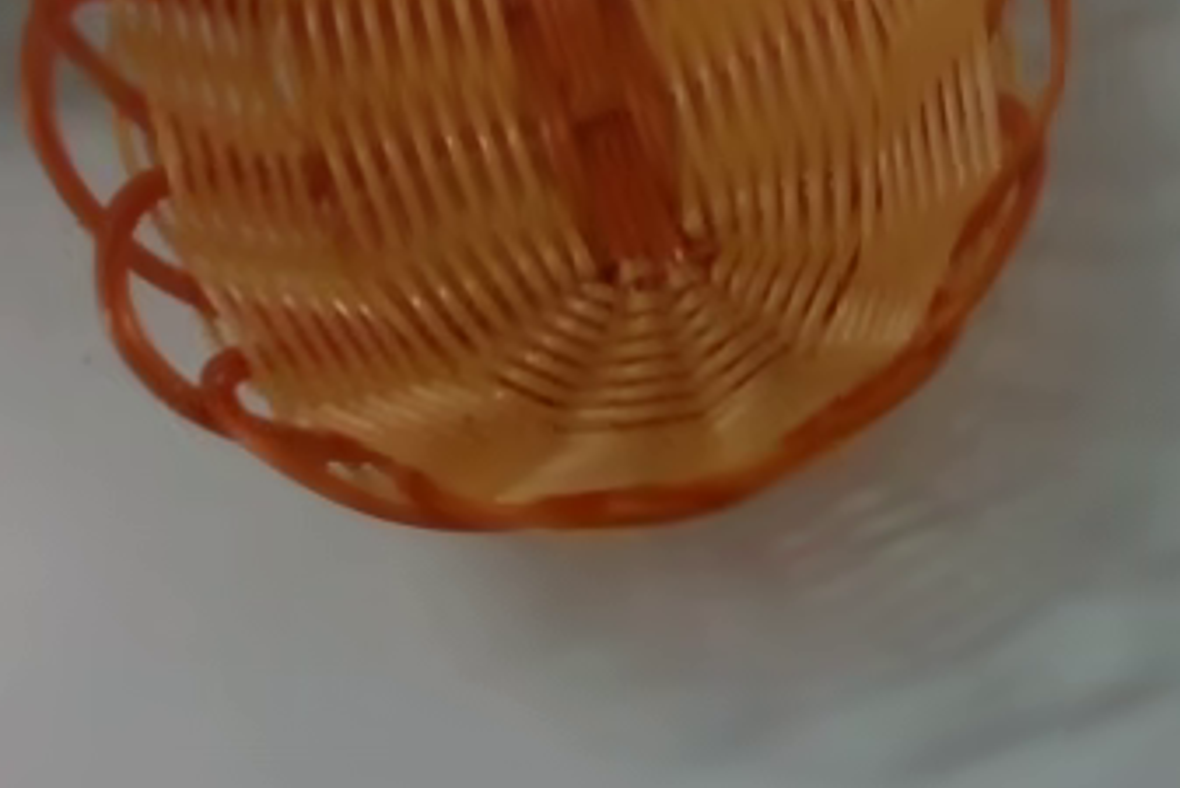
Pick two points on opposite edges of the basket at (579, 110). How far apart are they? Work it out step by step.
Real size ≈ 13.3 cm
Edges: (26, 38), (1066, 38)
Size in pixels = 1066 − 26 = 1040 px
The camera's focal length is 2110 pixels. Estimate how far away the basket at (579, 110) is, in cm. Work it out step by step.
Depth = focal length × real size / size in pixels = 2110 × 13.3 / 1040 = 27.0 cm
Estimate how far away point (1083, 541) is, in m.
0.266
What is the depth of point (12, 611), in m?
0.277
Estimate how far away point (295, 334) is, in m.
0.260
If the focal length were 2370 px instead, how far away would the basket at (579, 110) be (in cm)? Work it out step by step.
Depth = focal length × real size / size in pixels = 2370 × 13.3 / 1040 = 30.3 cm
